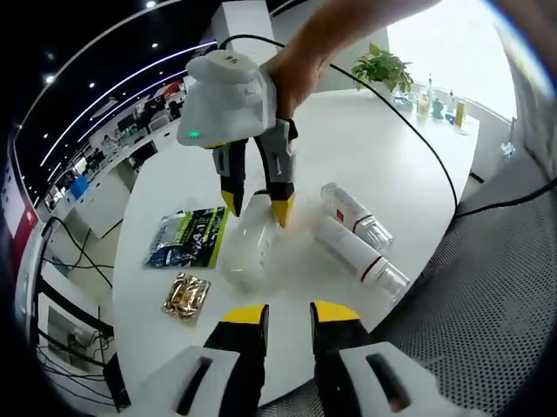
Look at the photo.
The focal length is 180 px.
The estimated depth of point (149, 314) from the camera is 0.176 m.
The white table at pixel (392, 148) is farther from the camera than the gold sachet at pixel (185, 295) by 0.173 m.
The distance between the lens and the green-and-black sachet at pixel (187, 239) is 0.261 m.
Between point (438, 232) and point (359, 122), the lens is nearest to point (438, 232).
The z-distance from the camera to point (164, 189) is 0.420 m.
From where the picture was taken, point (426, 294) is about 0.143 m away.
